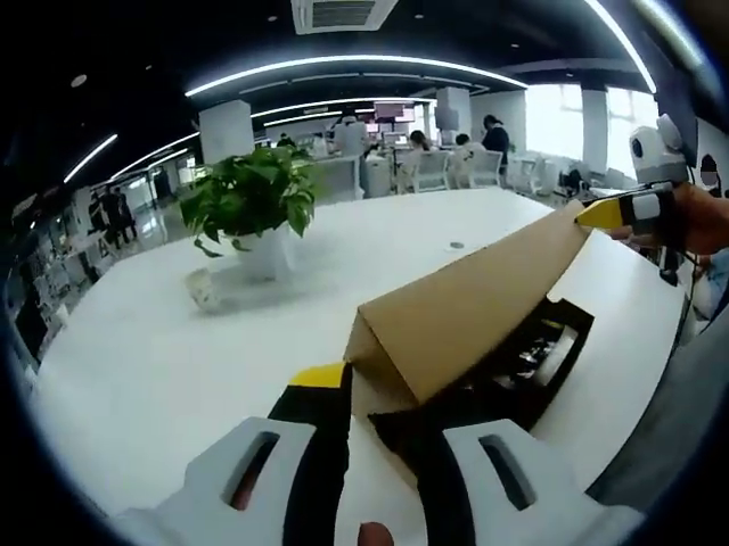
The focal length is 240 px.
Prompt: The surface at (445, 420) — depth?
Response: Its depth is about 2.4 inches.

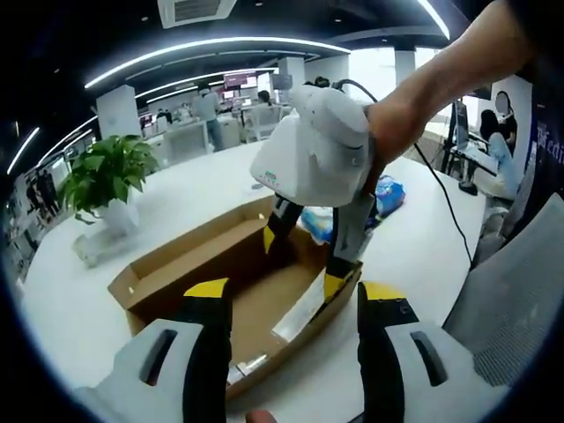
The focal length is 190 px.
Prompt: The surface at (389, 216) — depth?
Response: Its depth is about 16.5 inches.

